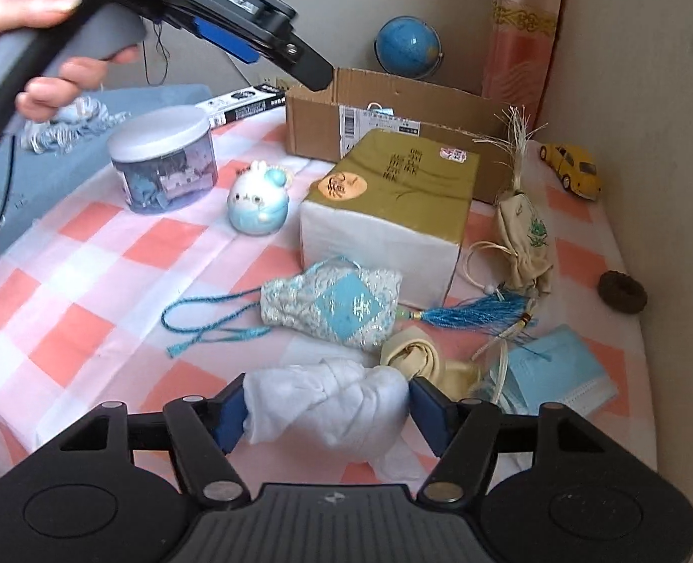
Pixel 100,376 lies at roughly 183 millimeters from the camera.
Pixel 74,243 and pixel 452,288 sit about 324 millimeters from each other.
The image puts pixel 446,131 at a depth of 298 millimeters.
The range from the camera to pixel 140,299 is 230 millimeters.
Pixel 74,243 is at a depth of 275 millimeters.
The distance from pixel 446,131 to pixel 87,68 is 273 millimeters.
Pixel 87,68 appears at a camera distance of 129 millimeters.
Pixel 452,288 is at a depth of 251 millimeters.
